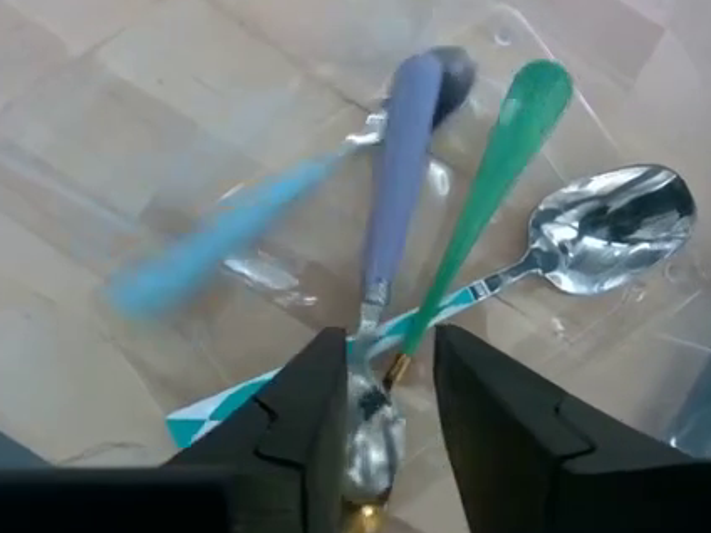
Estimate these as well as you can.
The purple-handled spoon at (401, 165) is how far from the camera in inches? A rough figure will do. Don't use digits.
nine inches
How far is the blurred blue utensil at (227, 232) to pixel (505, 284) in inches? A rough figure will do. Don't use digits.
four inches
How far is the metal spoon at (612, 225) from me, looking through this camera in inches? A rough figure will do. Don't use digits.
nine inches
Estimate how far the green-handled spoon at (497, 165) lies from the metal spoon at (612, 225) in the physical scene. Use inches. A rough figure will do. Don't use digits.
two inches
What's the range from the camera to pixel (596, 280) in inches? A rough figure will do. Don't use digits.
eight inches
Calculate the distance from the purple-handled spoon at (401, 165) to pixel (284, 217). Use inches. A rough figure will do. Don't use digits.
two inches
